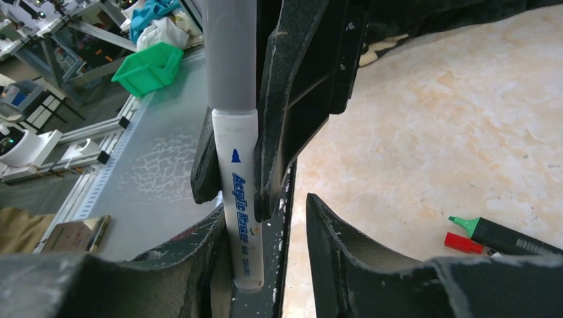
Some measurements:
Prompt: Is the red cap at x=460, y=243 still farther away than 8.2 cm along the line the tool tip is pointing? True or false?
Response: False

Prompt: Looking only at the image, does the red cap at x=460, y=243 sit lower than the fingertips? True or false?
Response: True.

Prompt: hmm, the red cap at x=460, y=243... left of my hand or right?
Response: From what I can see, right.

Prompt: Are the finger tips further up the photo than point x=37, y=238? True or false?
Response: True.

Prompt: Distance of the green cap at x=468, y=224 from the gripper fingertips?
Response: Approximately 25.9 cm.

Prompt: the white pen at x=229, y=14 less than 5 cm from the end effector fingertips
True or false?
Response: False

